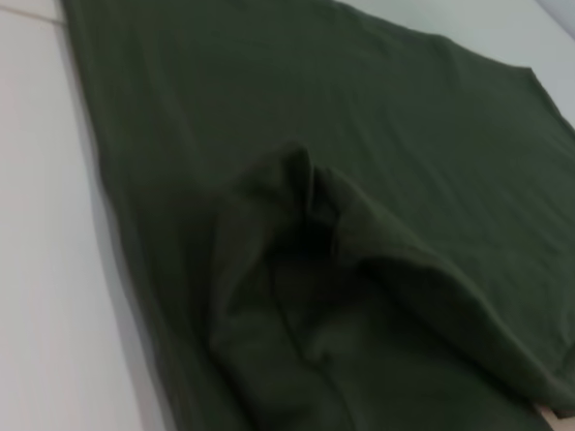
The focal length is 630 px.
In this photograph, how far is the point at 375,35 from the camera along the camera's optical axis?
0.522 m

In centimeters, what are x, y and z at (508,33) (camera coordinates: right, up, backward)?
(26.5, 22.0, -77.6)

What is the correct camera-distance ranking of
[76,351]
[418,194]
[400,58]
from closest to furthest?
[76,351] < [418,194] < [400,58]

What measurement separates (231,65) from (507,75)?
37.8 cm

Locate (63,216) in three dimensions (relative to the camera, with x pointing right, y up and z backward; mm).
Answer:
(-81, 0, -227)

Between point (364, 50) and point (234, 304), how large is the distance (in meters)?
0.309

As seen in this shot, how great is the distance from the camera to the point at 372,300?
27.9cm

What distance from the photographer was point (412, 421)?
24.6cm

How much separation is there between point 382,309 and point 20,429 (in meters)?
0.160

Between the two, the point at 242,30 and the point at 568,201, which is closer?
the point at 242,30

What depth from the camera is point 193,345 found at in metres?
0.218

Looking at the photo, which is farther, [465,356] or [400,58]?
[400,58]

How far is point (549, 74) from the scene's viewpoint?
29.56 inches

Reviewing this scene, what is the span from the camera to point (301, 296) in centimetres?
25.8

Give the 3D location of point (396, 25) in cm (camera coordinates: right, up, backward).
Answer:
(9.8, 17.1, -57.3)

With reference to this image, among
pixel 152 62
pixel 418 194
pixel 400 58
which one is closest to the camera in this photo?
pixel 152 62

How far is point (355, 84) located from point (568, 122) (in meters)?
0.296

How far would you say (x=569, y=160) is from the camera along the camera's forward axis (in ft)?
1.868

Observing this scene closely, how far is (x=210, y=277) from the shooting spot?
0.241 meters

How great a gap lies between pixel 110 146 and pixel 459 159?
0.873 feet

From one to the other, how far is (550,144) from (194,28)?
1.168 feet

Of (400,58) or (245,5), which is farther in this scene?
(400,58)

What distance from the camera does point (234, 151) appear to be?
306 mm
